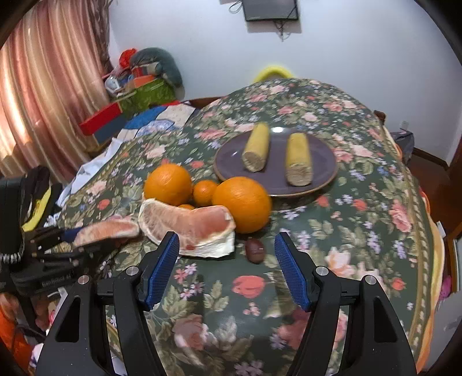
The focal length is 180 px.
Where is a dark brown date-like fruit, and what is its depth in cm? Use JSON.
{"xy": [255, 250], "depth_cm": 16.8}
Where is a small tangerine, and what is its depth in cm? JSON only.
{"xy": [204, 192], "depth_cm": 22.2}
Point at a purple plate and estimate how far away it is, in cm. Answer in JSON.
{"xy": [276, 169], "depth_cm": 26.1}
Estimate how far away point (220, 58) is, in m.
1.21
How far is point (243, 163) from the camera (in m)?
0.26
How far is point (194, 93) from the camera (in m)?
1.55
